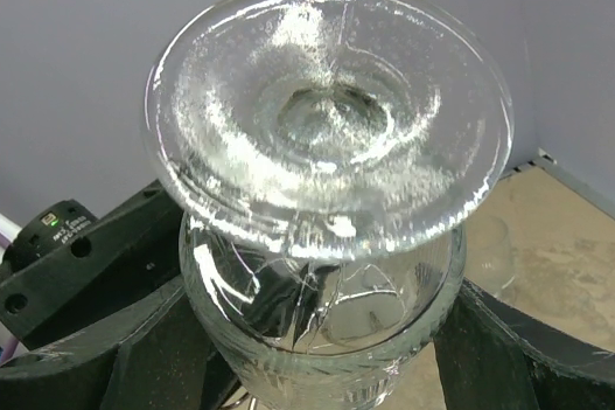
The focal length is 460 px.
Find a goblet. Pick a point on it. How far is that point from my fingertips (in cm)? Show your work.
Where the fingertips would meet: at (323, 274), depth ≈ 14.9 cm
Goblet: at (330, 120), depth ≈ 8.6 cm
Forward = object depth - fingertip depth = 8.6 - 14.9 = -6.3 cm
Right of the fingertips ≈ 0.2 cm
Down from the fingertips ≈ -3.6 cm
Straight-line distance = √(forward² + right² + down²) = √((-6.3)² + 0.2² + (-3.6)²) = 7.3 cm
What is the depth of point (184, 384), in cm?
11.7
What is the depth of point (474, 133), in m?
0.084
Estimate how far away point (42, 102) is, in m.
0.653
